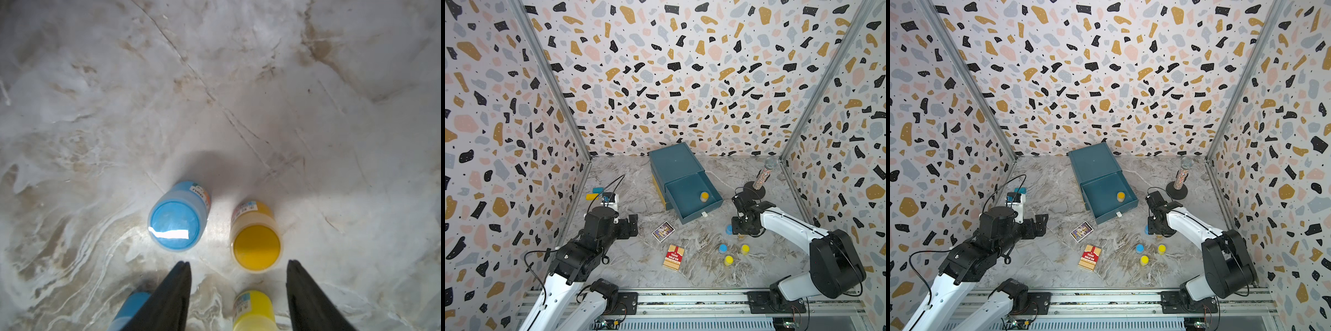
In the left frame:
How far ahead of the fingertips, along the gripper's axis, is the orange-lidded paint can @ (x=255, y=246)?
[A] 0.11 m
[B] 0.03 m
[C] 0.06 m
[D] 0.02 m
D
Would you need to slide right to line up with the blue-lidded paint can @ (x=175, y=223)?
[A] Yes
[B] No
B
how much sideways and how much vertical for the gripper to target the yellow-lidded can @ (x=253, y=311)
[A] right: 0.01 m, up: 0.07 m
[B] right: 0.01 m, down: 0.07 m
B
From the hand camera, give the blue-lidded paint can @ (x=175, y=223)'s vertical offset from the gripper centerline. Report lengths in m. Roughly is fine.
Up: 0.01 m
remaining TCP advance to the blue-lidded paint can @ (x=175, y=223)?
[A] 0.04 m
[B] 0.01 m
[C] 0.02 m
C
